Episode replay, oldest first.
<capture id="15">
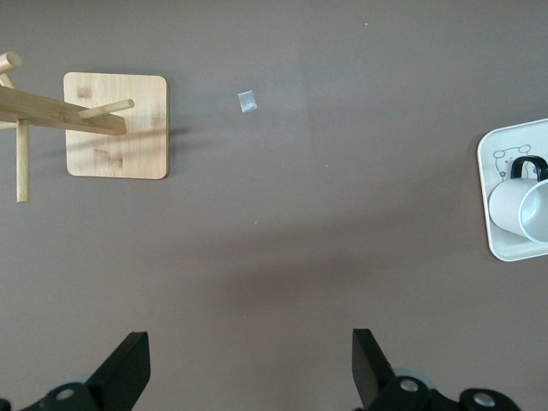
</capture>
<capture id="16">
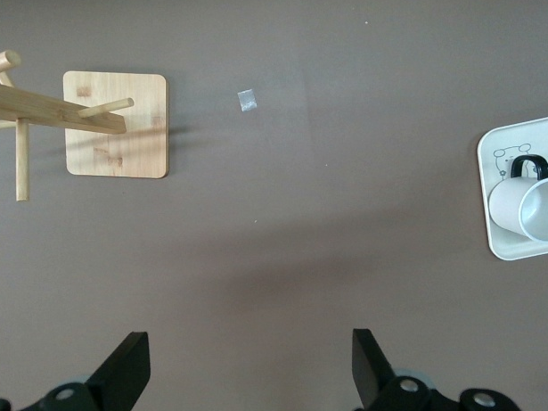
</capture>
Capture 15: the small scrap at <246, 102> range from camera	21.3 inches
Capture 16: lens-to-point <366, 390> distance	4.9 inches
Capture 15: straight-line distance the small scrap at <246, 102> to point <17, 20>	14.6 inches
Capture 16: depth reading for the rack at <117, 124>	20.3 inches
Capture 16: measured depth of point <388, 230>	22.3 inches
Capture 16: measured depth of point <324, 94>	21.2 inches
